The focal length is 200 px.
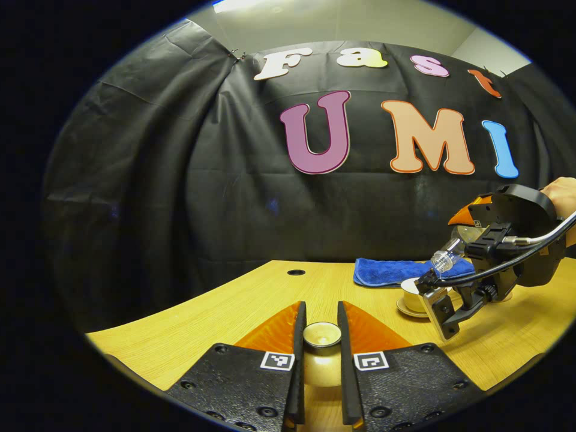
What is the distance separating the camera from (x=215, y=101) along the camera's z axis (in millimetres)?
651

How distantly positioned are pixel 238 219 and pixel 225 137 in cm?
36.6

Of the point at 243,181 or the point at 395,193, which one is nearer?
the point at 395,193

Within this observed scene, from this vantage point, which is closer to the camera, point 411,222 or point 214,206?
point 411,222

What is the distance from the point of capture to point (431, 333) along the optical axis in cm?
15.5

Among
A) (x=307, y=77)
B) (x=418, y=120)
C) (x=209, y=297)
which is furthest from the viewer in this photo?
(x=307, y=77)

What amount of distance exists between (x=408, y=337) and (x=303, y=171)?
2.013 feet

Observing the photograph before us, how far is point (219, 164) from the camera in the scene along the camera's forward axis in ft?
2.12

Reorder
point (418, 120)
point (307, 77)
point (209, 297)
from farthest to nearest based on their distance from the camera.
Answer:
point (307, 77), point (418, 120), point (209, 297)

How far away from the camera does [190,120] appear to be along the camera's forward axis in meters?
0.58

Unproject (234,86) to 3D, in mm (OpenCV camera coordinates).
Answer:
(-288, -684, 689)

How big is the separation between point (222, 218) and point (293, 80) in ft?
2.36

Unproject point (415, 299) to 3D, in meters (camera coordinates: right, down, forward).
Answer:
(0.181, 0.141, 0.211)

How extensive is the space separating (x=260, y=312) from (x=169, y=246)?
0.45m

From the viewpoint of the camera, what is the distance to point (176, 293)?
0.55m

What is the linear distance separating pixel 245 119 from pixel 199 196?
40.3 cm

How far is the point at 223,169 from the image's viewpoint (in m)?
0.66

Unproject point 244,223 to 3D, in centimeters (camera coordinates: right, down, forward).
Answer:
(-16.2, 3.0, 69.6)

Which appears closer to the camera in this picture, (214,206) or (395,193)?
(395,193)

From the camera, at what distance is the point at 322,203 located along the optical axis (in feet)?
2.08

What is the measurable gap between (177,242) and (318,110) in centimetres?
69.3

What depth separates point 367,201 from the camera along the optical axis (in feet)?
1.89

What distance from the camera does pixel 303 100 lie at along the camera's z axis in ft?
2.08
